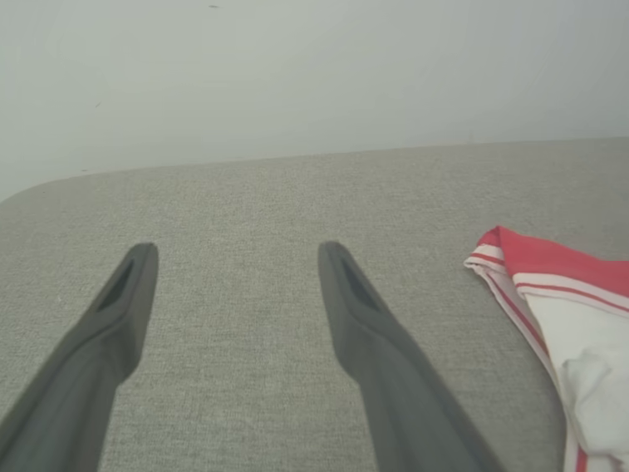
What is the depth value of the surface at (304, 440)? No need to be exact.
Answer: 20 centimetres
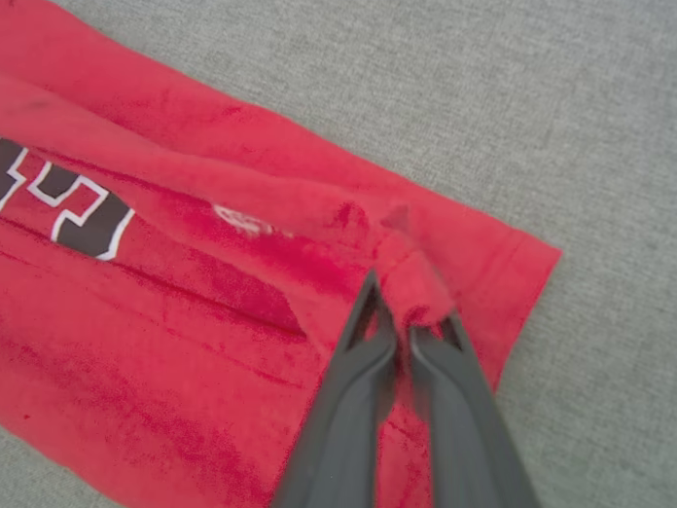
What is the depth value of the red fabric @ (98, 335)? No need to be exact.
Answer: 18 centimetres
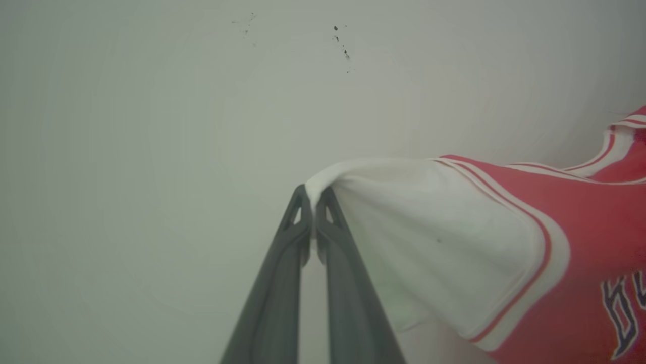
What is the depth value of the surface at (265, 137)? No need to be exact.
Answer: 30 centimetres
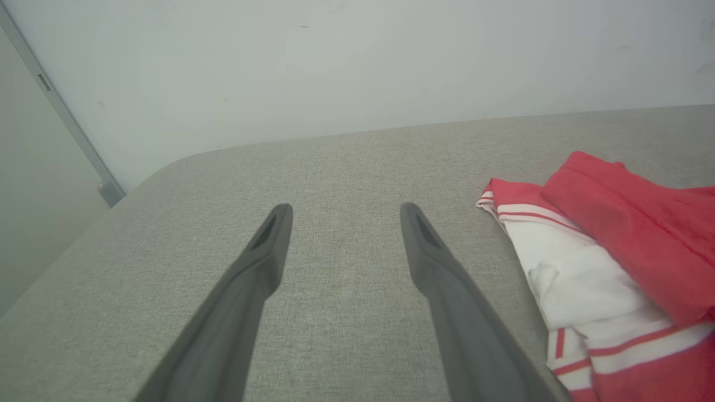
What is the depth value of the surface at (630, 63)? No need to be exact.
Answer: 55 centimetres
